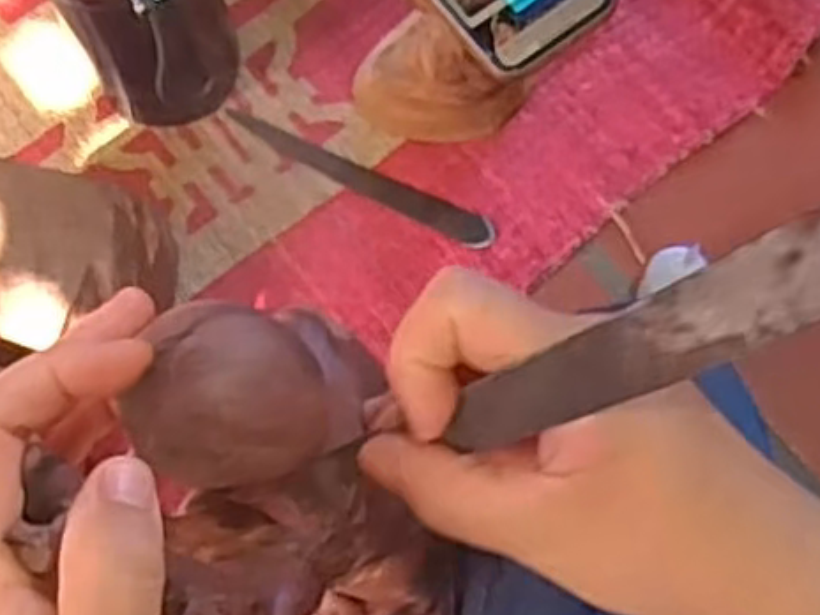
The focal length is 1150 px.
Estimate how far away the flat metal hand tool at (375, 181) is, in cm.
76.0
